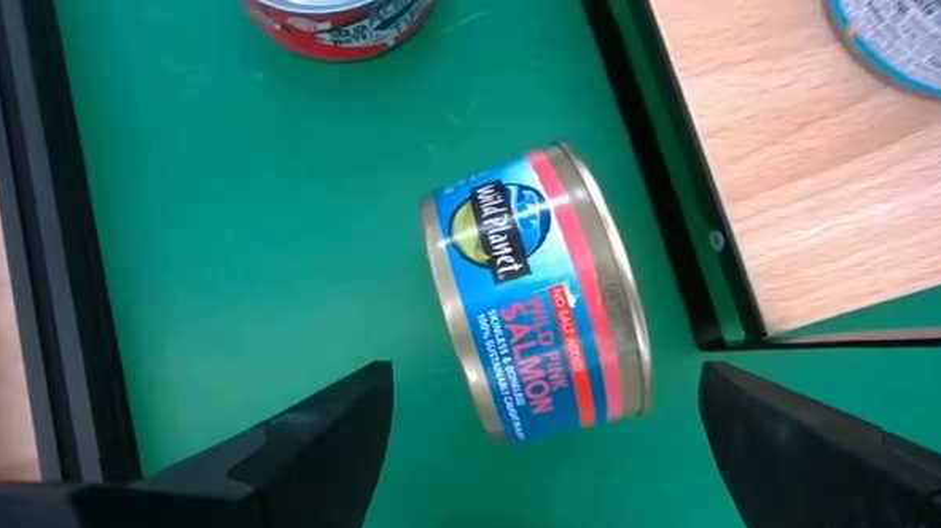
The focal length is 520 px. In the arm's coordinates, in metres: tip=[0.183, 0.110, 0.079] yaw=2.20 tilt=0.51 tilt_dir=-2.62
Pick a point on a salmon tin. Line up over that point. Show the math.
Salmon tin: pixel (538, 290)
Going straight down, the gripper lands at: (523, 380)
Offset right in the picture: about 0.003 m
Offset up in the picture: about 0.021 m
Picture right, in the arm's axes = (cos(yaw), sin(yaw)) = (cos(2.20), sin(2.20)) = (-0.589, 0.808)
Picture up, in the arm's axes = (-sin(yaw), cos(yaw)) = (-0.808, -0.589)
Move = offset right * picture right + offset up * picture up = 0.003 * (-0.589, 0.808) + 0.021 * (-0.808, -0.589) = (-0.019, -0.010) m
Target = tip + move = (0.183, 0.110) + (-0.019, -0.010) = (0.164, 0.100) m
Length of the move = sqrt((-0.019)^2 + (-0.010)^2) = 0.021 m
Lined up before moving (within 0.02 m)? 0.021 >= 0.02, so no
